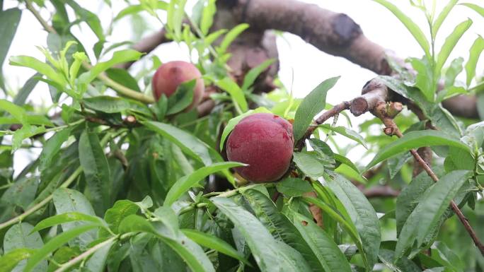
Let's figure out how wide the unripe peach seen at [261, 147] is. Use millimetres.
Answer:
61 millimetres.
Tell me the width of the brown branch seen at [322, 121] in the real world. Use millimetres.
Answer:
7 millimetres.
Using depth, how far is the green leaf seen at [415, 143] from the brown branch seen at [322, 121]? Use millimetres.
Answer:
97 millimetres.
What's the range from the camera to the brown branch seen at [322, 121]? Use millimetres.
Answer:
860 millimetres.
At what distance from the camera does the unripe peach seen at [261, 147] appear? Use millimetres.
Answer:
844 millimetres.
